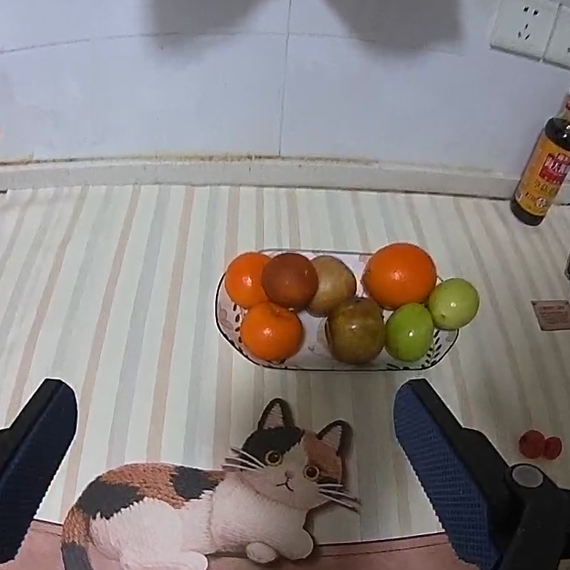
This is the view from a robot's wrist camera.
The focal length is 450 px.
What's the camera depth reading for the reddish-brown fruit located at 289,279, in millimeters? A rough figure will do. 418mm
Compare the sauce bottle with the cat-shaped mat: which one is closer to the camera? the cat-shaped mat
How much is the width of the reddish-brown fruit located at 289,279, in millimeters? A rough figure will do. 55mm
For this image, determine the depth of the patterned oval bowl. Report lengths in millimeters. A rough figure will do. 443mm
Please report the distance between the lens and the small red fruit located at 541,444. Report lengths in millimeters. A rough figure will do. 358mm
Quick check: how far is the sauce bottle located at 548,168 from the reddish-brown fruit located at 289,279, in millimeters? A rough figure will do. 440mm
